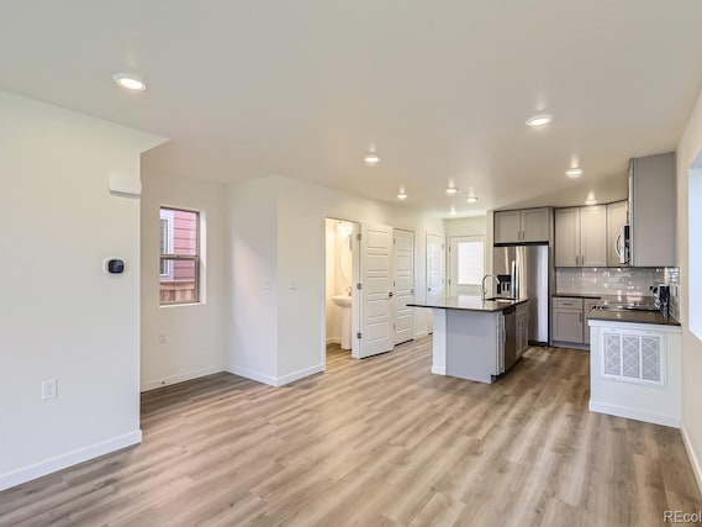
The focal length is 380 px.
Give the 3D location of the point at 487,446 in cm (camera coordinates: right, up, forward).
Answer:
(103, -138, 287)

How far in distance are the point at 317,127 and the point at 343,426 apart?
245cm

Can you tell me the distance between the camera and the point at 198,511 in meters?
2.12

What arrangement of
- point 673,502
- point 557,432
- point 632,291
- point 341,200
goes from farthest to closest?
point 632,291 > point 341,200 > point 557,432 > point 673,502

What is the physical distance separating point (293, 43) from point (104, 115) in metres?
1.70

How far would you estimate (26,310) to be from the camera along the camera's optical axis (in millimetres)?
2412

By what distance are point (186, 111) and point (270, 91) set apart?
71cm

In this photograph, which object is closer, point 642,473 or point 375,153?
point 642,473

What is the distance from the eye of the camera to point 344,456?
2.74 meters

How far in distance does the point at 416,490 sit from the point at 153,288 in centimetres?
337

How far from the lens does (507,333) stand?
4.72 m

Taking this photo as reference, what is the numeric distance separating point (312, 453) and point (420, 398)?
153cm

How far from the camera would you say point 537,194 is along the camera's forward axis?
548cm

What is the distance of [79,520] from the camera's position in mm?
2048

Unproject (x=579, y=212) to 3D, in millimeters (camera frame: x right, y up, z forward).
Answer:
(3795, 842, 6341)

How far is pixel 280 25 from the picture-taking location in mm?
1665

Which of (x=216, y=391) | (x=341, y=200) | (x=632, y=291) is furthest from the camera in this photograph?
(x=632, y=291)

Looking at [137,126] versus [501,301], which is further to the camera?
[501,301]

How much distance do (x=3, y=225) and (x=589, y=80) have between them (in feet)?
11.8

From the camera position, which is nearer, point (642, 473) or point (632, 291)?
point (642, 473)

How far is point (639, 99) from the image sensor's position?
239 centimetres

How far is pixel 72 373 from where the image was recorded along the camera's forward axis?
2599mm

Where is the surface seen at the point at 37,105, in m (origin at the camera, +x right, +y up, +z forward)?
(-2.04, 1.03, 2.45)
